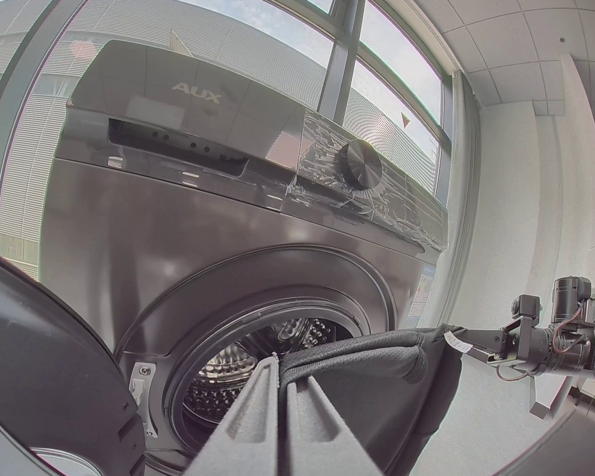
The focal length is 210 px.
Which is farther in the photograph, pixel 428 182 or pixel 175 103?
pixel 428 182

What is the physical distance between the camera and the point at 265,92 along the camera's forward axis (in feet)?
0.606

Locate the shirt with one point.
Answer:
[375, 371]

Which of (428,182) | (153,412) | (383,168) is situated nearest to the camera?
(153,412)

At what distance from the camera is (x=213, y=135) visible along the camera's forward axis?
0.155 meters

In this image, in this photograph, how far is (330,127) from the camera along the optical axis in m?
0.227

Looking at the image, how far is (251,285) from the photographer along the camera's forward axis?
0.211 m

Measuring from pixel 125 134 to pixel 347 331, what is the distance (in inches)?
13.64

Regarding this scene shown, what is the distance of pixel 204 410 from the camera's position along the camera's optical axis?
0.292 m

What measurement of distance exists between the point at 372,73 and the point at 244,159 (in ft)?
5.404

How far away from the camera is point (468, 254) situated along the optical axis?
1.864 m

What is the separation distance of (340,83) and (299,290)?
118.3 centimetres

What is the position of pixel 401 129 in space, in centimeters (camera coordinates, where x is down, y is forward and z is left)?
(-84.9, 148.5, -82.5)

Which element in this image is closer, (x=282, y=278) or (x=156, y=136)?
(x=156, y=136)

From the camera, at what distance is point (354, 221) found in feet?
0.824

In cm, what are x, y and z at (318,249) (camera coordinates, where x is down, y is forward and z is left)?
(1.2, 23.7, -2.4)

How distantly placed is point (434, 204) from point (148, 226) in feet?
1.428

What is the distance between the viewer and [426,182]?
1.757 metres
